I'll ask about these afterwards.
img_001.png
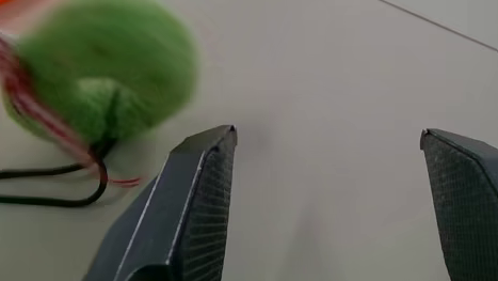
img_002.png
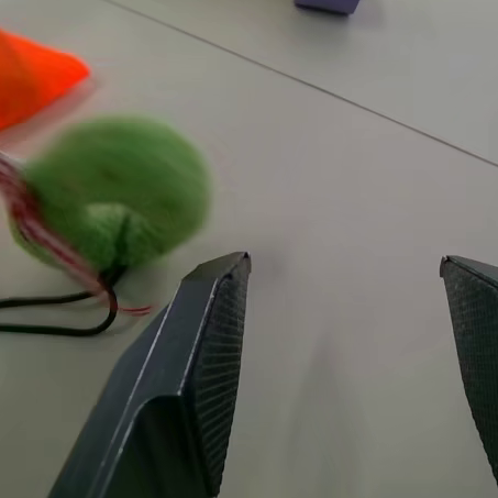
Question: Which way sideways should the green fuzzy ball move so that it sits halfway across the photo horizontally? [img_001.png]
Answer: Right

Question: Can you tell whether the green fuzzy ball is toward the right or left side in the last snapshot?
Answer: Left

